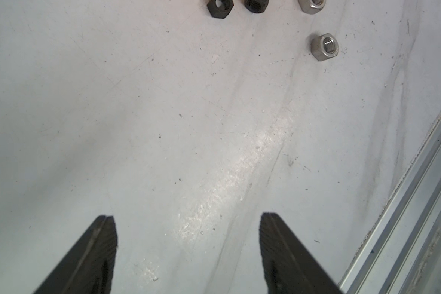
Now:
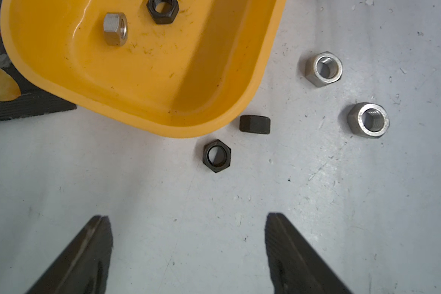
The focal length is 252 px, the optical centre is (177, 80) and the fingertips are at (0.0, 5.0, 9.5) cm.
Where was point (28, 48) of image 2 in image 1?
out of view
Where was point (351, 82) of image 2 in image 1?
[323, 22]
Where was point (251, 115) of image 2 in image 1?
out of view
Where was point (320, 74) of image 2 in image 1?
out of view
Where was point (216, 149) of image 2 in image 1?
[220, 3]
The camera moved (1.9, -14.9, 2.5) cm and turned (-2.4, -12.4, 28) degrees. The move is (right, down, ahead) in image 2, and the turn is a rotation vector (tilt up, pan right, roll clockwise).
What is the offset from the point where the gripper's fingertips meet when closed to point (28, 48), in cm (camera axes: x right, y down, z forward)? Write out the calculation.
Same point in image 1: out of view, so can't triangulate
Depth by eye ≈ 15.8 cm
Right of the camera = (x - centre x) * depth / focal length = (28 - 177) * 15.8 / 252 = -9.3 cm
Down from the camera = (y - centre y) * depth / focal length = (48 - 80) * 15.8 / 252 = -2.0 cm
From the fingertips = (right, down, depth) - fingertips = (-9.3, -2.0, 15.8) - (0.0, 5.0, 9.5) = (-9.3, -7.0, 6.3) cm
Between the fingers? no
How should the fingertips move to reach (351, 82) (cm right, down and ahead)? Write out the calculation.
Same point in image 1: (323, 22)
Lens distortion: small
Without the rotation = (323, 22) rotated by (2.4, 12.4, -28) degrees = (350, -86)
Shift in y = -86 - 82 = -168 px
Pixels from centre = -86 - 80 = -166 px
Depth = (focal length * move down - pixels from centre * move ahead) / shift = (252 * (-14.9) - (-166) * 2.5) / (-168) = (-3754.8 - (-415)) / (-168) = -3339.8 / (-168) = 19.9 cm
Right of the camera = (x - centre x) * depth / focal length = (351 - 177) * 19.9 / 252 = 13.7 cm
Down from the camera = (y - centre y) * depth / focal length = (82 - 80) * 19.9 / 252 = 0.2 cm
From the fingertips = (right, down, depth) - fingertips = (13.7, 0.2, 19.9) - (0.0, 5.0, 9.5) = (13.7, -4.8, 10.4) cm
Between the fingers? no
